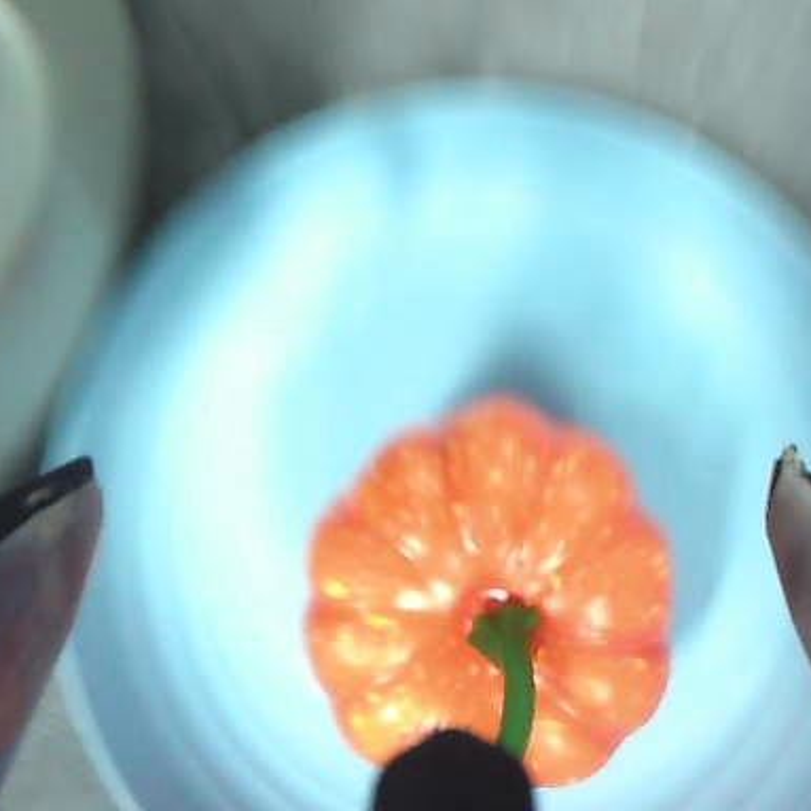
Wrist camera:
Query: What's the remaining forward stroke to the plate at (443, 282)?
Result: 12.7 cm
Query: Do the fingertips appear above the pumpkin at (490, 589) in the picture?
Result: yes
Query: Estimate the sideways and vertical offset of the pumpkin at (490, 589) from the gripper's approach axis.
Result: 1.0 cm right, then 4.9 cm down
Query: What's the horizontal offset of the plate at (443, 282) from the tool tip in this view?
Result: 0.2 cm right
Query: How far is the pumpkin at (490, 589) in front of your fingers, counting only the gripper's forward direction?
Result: 4.0 cm
